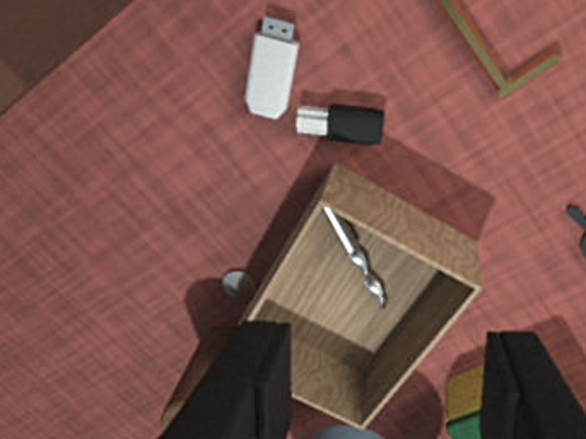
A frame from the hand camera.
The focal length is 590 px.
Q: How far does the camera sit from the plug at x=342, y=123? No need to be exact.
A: About 11 inches
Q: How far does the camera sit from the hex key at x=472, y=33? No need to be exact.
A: About 10 inches
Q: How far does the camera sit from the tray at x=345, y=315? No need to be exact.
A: About 14 inches
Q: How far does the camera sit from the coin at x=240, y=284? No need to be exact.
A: About 14 inches
